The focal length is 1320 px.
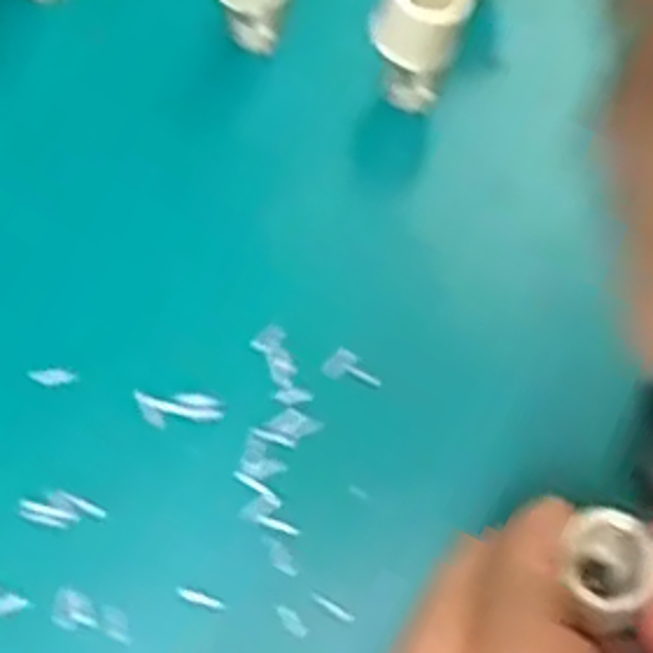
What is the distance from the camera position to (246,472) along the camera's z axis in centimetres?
29.7

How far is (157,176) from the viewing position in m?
0.333

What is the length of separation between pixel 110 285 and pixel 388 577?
0.096 m

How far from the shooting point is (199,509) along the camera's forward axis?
0.294m

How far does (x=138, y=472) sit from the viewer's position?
298 mm

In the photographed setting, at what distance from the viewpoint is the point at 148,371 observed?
30.8cm

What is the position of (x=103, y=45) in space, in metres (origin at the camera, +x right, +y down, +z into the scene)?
(-0.059, -0.074, 0.345)

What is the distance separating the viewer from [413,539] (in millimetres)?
293

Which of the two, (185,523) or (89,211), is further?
(89,211)

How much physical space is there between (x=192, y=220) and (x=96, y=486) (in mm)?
71

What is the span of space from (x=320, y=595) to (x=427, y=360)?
60 mm

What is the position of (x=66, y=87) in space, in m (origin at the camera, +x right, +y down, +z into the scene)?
(-0.068, -0.062, 0.340)

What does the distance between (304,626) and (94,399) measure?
2.75 inches

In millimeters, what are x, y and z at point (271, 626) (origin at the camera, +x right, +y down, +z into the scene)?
(-12, 63, 284)

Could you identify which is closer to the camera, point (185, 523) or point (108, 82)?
point (185, 523)

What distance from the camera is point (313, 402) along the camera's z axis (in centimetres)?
30.5

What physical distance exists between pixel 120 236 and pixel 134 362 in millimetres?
35

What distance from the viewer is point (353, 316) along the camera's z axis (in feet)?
1.035

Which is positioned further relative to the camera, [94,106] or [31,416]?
[94,106]

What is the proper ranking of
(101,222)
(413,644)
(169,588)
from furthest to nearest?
(101,222) > (169,588) > (413,644)

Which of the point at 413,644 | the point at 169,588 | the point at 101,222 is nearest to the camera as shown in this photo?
the point at 413,644

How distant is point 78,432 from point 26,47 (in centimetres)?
10.8

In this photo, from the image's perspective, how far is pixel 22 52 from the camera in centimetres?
34.3
